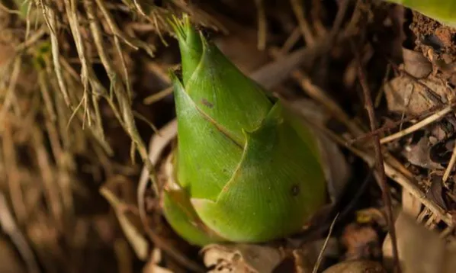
At what distance from the camera does the fallen leaf at x=127, y=225 appear? A rough figure will do. Answer in a sentence.
Seen from the camera, the fallen leaf at x=127, y=225 lies at a depth of 442 millimeters.

